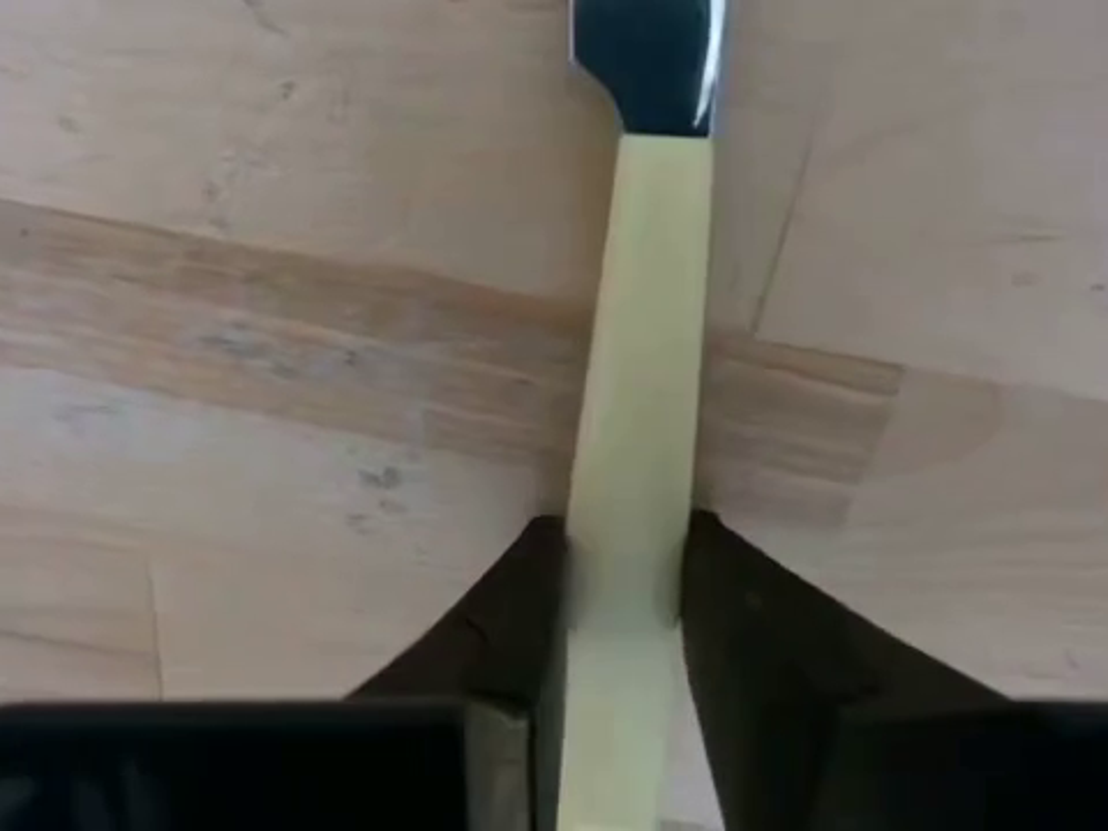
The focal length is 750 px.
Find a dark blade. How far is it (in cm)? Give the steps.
Position in the image: (645, 42)
Endpoints: (585, 68), (719, 68)
Apparent size = 719 − 585 = 134 px
Actual size ≈ 1.4 cm
Distance from the camera = focal length × actual size / apparent size = 750 × 1.4 / 134 = 7.8 cm
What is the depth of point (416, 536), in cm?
11.1
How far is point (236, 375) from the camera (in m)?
0.10
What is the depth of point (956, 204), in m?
0.09
